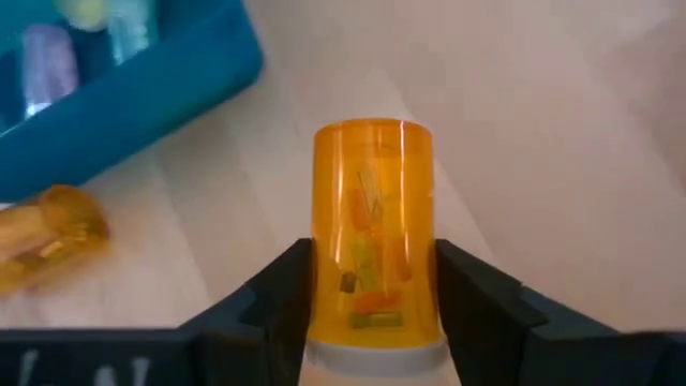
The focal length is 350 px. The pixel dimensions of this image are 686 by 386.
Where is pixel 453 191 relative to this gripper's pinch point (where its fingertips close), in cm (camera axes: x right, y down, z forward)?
(4.7, -2.0, 6.8)

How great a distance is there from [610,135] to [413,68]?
104 millimetres

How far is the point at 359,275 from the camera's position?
0.089 meters

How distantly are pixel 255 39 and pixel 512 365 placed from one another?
170 mm

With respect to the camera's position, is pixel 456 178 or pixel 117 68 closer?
pixel 117 68

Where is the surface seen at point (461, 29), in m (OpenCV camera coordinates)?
(0.065, -0.090, 0.189)

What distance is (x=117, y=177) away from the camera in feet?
0.670

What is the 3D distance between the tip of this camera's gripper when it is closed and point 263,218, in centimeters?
9.5

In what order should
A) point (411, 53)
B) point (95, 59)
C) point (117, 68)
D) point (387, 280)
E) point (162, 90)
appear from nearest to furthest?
1. point (387, 280)
2. point (117, 68)
3. point (162, 90)
4. point (411, 53)
5. point (95, 59)

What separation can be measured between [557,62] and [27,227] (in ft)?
0.938

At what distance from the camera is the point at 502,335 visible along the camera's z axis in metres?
0.065

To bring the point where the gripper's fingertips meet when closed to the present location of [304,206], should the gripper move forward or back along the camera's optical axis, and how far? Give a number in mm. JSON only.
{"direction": "forward", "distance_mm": 77}

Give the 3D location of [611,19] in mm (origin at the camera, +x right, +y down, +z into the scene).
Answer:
(140, -91, 179)

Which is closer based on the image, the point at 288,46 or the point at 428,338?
the point at 428,338

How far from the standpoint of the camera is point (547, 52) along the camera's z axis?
0.593 feet

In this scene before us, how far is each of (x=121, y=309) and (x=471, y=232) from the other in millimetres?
194

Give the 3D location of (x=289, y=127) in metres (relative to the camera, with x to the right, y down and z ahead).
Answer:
(-0.029, -0.038, 0.194)

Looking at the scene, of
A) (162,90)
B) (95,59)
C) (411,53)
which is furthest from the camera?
(95,59)

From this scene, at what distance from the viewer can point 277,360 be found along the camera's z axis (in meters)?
0.066

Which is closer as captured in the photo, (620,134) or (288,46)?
(620,134)

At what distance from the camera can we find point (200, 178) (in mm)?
197

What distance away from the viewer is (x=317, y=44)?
0.199m

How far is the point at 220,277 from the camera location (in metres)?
0.187

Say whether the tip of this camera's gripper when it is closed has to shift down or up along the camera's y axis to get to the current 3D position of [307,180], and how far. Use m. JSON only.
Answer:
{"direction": "up", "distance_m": 0.026}

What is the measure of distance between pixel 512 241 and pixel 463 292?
106 millimetres

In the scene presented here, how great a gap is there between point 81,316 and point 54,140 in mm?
105

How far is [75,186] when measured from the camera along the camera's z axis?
0.195 m
